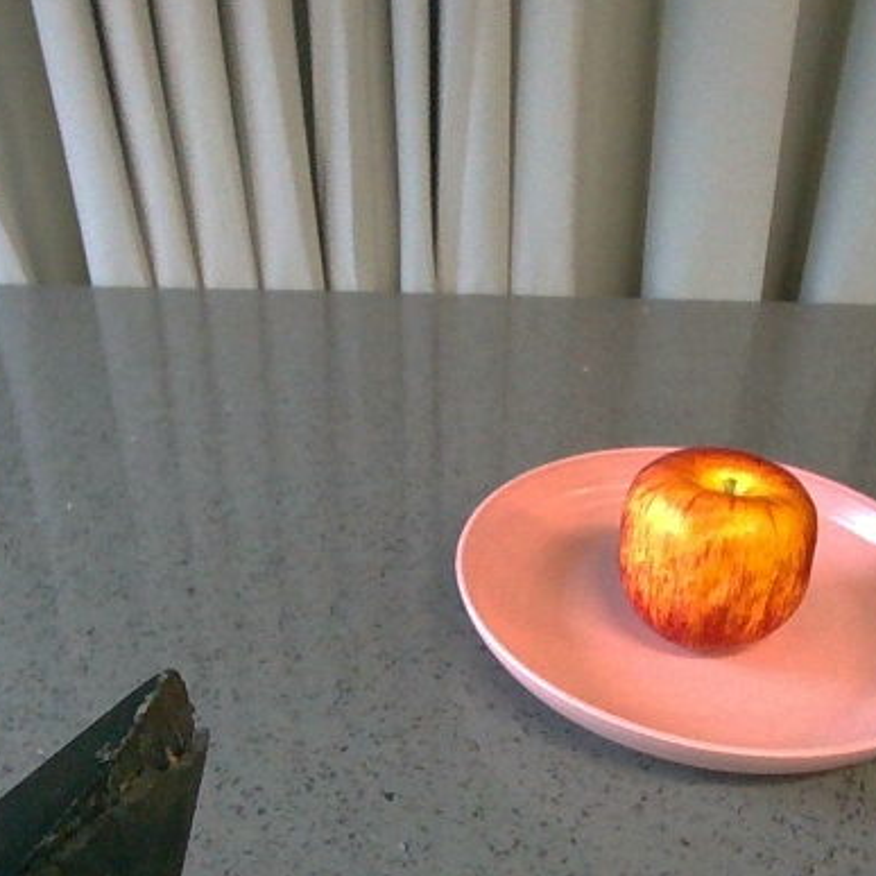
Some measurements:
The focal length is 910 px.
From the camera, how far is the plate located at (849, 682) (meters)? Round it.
Maybe 0.32 m.
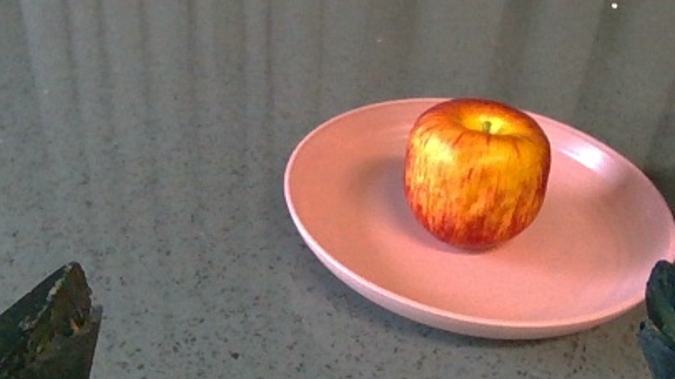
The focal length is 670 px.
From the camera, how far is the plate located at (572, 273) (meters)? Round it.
Maybe 0.32 m.
